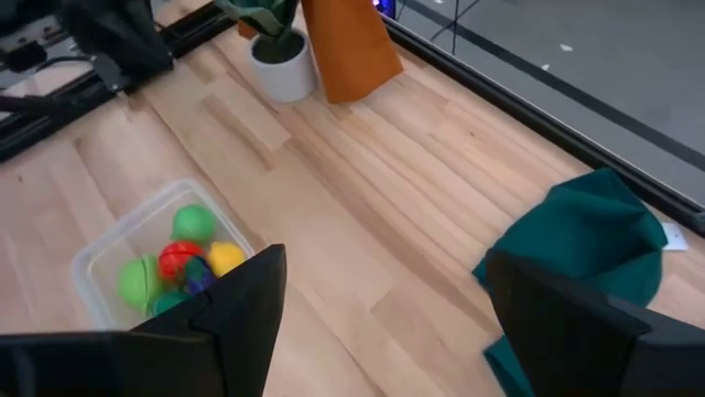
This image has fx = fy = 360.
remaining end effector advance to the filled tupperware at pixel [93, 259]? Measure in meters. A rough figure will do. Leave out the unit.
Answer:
0.27
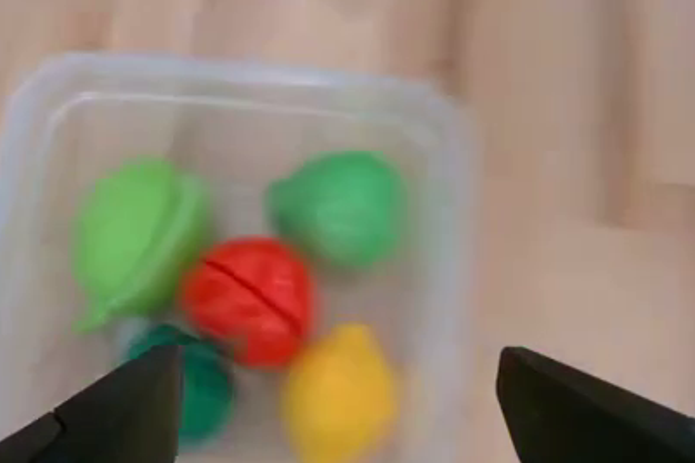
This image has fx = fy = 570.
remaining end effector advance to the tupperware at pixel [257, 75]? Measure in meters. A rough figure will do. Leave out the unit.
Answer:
0.13
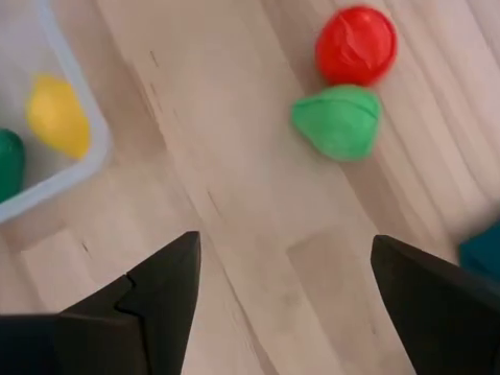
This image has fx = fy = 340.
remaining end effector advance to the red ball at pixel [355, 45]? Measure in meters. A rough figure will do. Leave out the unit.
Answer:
0.14
